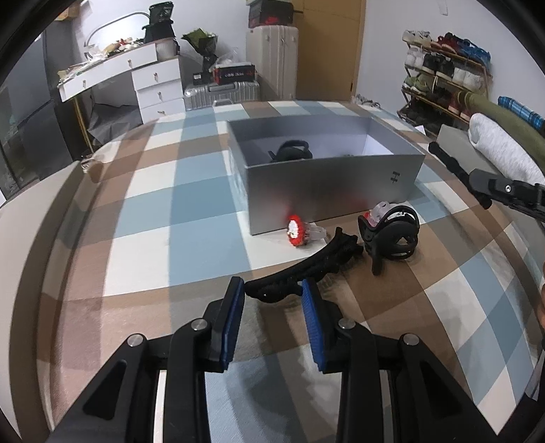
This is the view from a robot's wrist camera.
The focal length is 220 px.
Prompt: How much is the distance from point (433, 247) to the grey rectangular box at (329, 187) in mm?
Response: Roughly 127 mm.

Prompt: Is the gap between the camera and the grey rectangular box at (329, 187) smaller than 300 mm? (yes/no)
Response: Yes.

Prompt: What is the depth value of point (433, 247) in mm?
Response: Roughly 171 mm.

